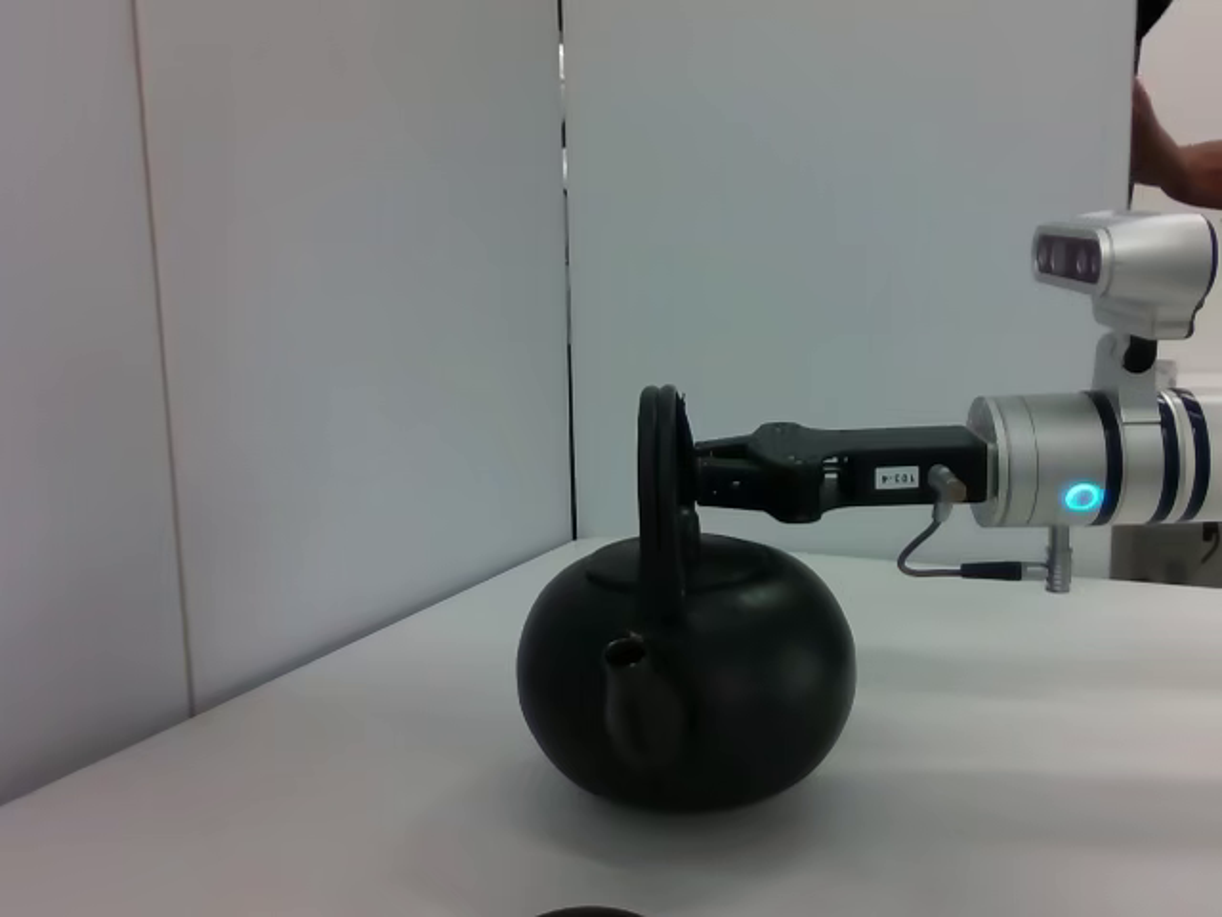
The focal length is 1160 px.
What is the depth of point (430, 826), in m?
0.470
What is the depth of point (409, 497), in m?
0.775
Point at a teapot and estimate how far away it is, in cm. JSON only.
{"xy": [690, 667], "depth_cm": 43.1}
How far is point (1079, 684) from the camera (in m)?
0.605
